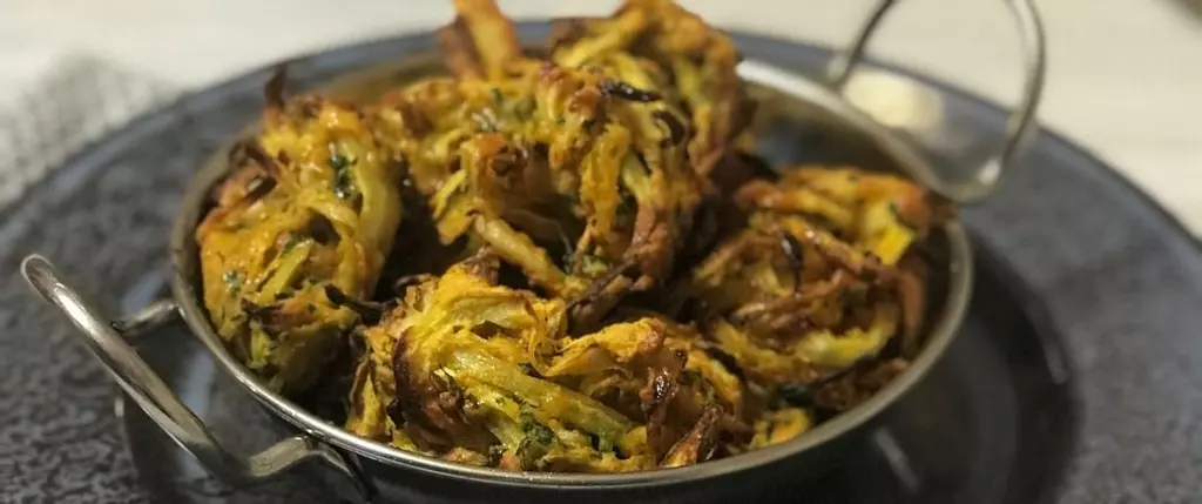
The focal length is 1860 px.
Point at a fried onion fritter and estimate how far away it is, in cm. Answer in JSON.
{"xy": [297, 239], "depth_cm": 34.8}
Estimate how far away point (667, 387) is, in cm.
32.3
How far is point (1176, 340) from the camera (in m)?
0.407
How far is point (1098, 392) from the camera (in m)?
0.395
